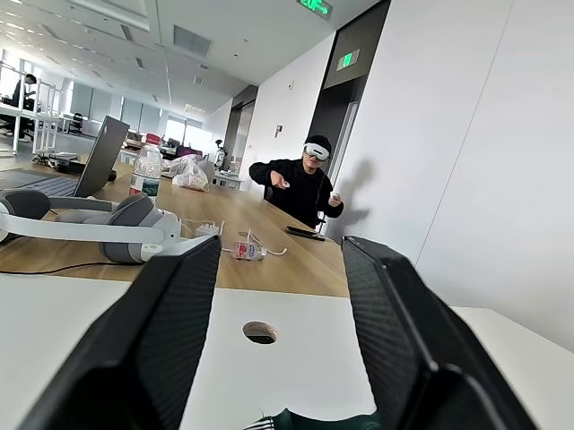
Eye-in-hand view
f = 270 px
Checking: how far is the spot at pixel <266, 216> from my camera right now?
About 124.8 cm
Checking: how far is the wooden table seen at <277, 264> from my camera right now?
About 65.7 cm
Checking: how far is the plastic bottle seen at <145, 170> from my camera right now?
About 65.4 cm
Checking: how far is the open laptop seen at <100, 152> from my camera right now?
About 74.8 cm
